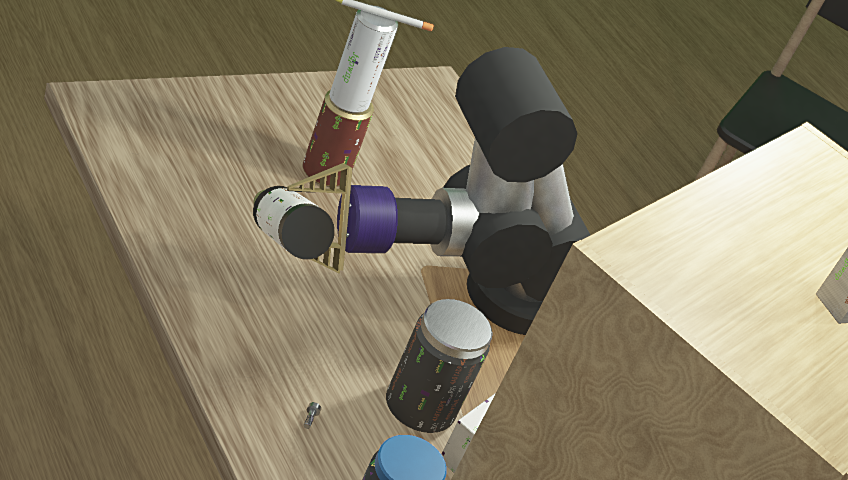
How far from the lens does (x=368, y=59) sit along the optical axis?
1687mm

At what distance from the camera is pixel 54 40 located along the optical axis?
3.456m

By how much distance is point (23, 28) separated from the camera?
135.94 inches

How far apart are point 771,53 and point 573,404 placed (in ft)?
12.241

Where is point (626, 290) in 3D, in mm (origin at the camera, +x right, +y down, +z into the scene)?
(162, 40, 1093)

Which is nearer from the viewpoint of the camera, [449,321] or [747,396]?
[747,396]

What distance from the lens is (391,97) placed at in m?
2.021

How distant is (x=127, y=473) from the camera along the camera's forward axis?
2544mm

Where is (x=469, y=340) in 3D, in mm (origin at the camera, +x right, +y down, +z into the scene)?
(49, 108, 1469)

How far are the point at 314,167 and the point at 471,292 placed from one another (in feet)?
0.887

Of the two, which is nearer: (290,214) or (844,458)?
(844,458)

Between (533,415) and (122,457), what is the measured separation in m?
1.535

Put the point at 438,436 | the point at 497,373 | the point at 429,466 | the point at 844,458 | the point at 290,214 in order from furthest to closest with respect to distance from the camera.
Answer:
1. the point at 497,373
2. the point at 438,436
3. the point at 290,214
4. the point at 429,466
5. the point at 844,458

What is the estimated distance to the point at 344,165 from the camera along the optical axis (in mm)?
1545

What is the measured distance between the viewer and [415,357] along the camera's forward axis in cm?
148.5

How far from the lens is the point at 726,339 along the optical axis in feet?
3.565

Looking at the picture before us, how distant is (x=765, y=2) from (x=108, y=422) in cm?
321.1
